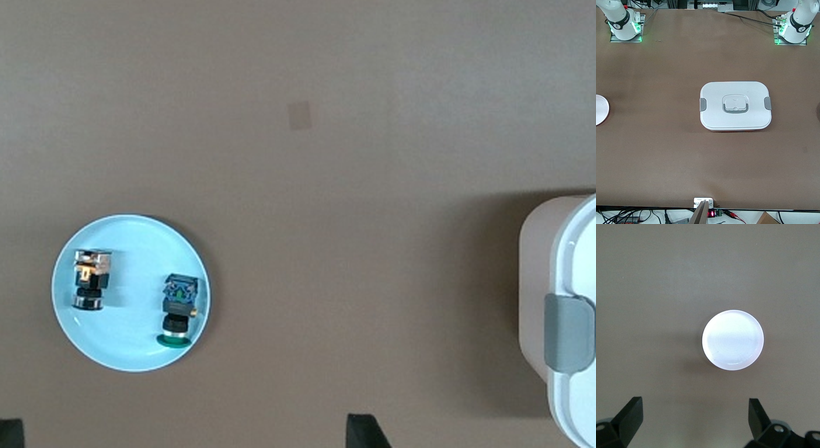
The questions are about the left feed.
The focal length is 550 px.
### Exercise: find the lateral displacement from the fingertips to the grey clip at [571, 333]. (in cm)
Right 29.5 cm.

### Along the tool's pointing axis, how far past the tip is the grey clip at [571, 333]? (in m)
0.274 m.

